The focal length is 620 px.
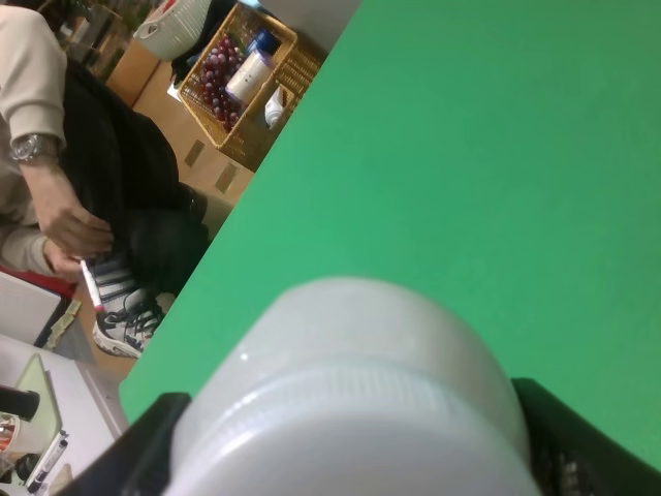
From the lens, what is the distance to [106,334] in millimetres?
912

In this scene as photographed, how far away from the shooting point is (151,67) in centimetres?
312.6

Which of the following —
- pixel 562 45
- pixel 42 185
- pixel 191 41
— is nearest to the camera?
pixel 562 45

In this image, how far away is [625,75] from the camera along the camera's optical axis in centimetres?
45.9

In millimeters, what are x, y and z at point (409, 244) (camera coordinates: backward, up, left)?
(-535, 6, -70)

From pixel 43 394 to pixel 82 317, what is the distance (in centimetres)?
128.7

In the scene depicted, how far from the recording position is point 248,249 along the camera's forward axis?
70.5 centimetres

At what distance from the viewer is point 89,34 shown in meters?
3.317

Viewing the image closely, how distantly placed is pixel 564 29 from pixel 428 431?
20.11 inches

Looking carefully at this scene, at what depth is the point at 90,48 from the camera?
331.6 cm

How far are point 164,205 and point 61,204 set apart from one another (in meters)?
0.342

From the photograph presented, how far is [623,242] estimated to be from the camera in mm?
405

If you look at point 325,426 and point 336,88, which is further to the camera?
point 336,88

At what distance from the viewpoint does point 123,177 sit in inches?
46.98

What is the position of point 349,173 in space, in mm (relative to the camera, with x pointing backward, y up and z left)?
(-637, 80, -22)

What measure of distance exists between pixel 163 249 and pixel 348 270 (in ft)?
1.936

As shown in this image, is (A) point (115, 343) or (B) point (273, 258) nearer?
(B) point (273, 258)

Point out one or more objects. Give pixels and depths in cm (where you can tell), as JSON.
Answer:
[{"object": "basket", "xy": [244, 83], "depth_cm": 117.2}, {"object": "seated person", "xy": [61, 206]}, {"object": "white cap", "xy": [352, 382]}]
